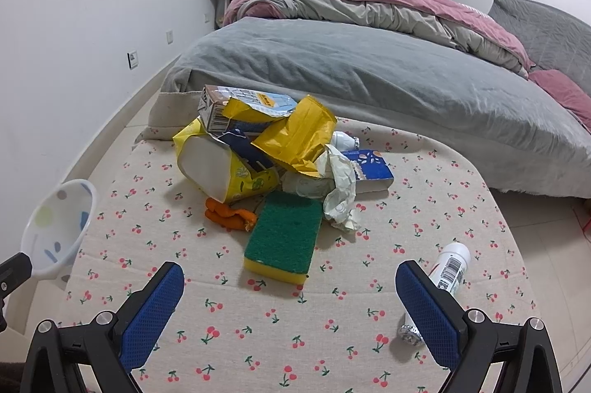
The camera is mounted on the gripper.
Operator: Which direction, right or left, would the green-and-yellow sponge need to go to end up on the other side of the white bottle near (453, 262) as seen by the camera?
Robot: right
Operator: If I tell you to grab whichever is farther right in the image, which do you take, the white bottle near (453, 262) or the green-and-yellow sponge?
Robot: the white bottle
